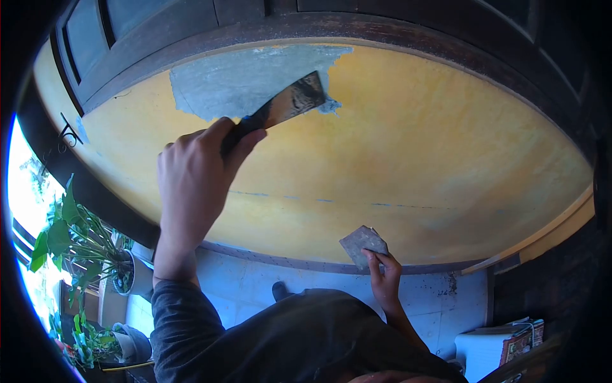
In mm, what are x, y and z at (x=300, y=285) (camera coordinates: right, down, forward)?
(-65, 777, 1382)

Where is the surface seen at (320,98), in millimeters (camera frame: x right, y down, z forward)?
(14, -108, 229)

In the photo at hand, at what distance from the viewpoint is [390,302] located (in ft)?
1.14

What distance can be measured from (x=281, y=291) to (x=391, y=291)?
1.36 m

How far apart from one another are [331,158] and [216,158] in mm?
206

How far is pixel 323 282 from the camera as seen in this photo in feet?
4.58

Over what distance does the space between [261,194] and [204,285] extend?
1.54 m

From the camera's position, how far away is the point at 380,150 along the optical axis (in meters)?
0.30

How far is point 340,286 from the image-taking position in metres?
1.35

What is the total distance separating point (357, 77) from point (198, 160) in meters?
0.19

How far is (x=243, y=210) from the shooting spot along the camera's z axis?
56.9cm

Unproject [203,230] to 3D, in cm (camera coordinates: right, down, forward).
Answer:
(-12.0, 5.1, 19.5)

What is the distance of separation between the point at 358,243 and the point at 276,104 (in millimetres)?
340

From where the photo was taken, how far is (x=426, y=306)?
1.13 meters

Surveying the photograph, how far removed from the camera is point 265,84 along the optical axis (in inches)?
8.90

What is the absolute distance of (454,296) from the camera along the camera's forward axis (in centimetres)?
109.0

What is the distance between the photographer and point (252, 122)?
0.21 meters

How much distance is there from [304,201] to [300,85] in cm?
32.1
